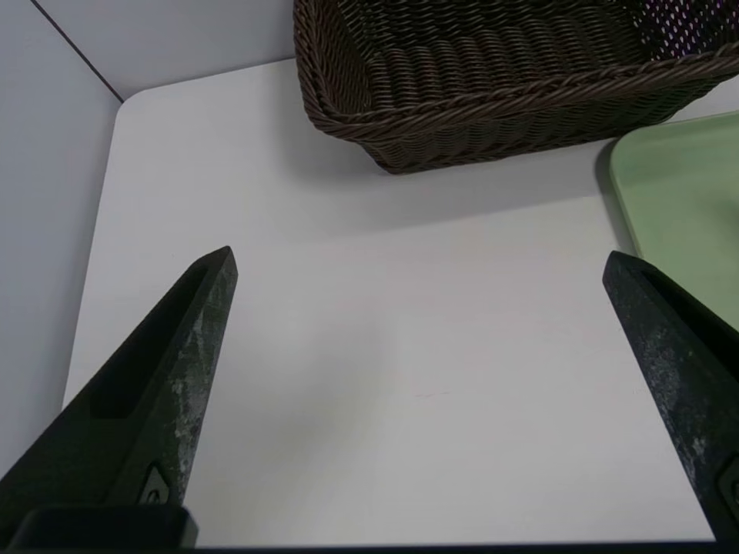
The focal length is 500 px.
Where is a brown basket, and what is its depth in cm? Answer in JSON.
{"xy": [449, 81], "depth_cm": 42.5}
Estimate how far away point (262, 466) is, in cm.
32.5
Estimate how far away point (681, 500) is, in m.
0.277
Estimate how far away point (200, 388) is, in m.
0.096
